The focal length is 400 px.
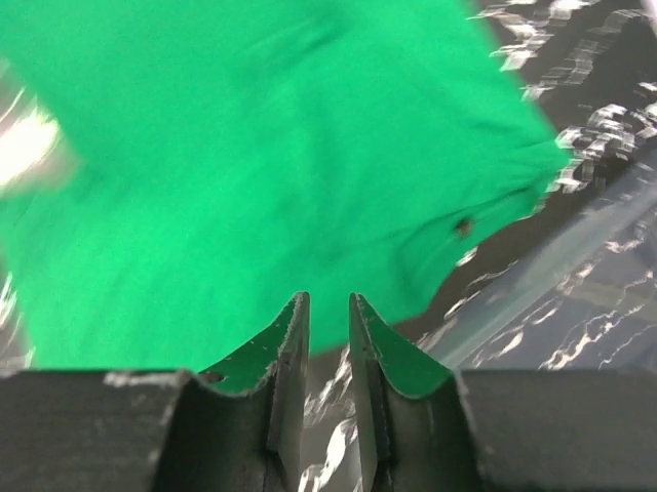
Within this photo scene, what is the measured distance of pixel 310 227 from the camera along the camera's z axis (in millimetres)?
319

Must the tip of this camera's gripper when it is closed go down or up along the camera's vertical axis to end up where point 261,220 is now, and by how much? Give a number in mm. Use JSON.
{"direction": "up", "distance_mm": 42}

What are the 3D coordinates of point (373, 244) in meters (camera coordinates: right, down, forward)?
(0.033, -0.005, 0.332)

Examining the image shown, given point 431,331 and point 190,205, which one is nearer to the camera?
point 190,205

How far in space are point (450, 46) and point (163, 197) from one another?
0.257 m

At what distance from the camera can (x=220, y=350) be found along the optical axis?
31.7 centimetres

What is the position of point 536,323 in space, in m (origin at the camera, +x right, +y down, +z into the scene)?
(0.192, 0.069, 0.377)

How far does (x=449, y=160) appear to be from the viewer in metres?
0.336

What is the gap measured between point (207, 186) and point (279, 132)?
0.221 ft

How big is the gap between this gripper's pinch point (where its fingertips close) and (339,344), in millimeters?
199

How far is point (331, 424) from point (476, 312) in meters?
0.163

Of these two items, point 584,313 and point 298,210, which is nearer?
point 298,210

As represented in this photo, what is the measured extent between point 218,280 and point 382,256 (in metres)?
0.133

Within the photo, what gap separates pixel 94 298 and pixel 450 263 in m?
0.284

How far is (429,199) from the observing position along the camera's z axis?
1.103 ft

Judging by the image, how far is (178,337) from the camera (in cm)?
30.9

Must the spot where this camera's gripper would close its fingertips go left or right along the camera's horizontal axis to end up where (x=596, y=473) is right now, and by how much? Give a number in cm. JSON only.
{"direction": "right", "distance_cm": 2.1}

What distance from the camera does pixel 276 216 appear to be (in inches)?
12.34

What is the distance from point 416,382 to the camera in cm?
7.1

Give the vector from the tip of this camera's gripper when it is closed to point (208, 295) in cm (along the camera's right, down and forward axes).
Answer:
(-9.4, 1.6, 16.1)

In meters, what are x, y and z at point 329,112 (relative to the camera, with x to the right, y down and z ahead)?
(-0.003, -0.107, 0.311)

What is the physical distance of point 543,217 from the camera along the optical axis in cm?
36.6

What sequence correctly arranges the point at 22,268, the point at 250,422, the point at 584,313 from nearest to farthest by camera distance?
the point at 250,422 → the point at 22,268 → the point at 584,313

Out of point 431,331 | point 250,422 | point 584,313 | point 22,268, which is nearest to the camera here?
point 250,422

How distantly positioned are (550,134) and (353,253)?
0.210 meters

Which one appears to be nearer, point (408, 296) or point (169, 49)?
point (169, 49)

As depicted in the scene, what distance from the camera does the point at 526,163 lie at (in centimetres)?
34.9
